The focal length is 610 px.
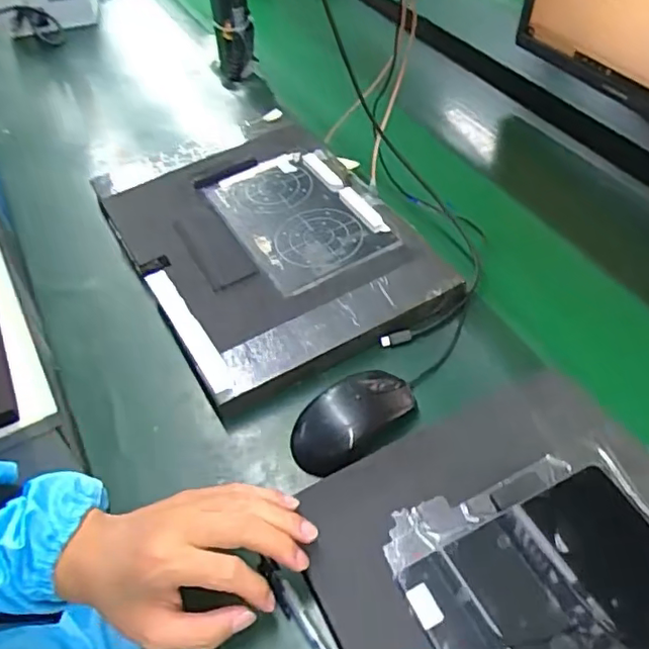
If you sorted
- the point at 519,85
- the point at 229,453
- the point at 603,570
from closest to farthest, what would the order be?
the point at 229,453, the point at 603,570, the point at 519,85

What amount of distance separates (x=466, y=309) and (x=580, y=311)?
0.152m

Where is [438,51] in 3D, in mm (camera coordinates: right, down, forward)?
(177, -427, 944)

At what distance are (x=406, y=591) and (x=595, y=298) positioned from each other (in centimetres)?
39.8

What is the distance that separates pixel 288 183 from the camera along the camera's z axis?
676mm

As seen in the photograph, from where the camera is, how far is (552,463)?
45.0 cm

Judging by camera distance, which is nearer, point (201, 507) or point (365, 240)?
point (201, 507)

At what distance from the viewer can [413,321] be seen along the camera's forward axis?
0.560 metres

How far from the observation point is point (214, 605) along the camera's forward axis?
0.389 metres

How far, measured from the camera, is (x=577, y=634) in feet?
2.614

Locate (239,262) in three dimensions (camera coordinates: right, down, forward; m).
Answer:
(-0.084, -0.061, 0.598)

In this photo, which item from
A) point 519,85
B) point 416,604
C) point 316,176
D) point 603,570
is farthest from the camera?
point 519,85

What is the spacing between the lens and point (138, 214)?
65.2 centimetres

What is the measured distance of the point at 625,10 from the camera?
2.363ft

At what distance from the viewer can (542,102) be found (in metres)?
0.899

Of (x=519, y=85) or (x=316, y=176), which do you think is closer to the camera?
(x=316, y=176)

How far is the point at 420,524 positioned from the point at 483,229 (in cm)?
36.9

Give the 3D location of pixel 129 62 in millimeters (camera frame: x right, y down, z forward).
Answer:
(-357, -481, 1109)

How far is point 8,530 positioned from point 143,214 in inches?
13.86

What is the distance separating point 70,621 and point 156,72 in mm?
838

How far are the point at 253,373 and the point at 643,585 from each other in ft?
2.008

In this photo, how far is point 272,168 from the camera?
69.3 cm
